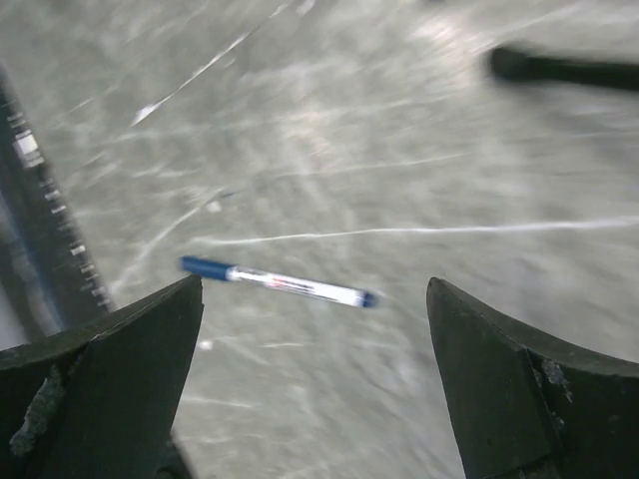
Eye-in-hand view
### The gripper must shift which way to line up with the marker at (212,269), left or right?
left

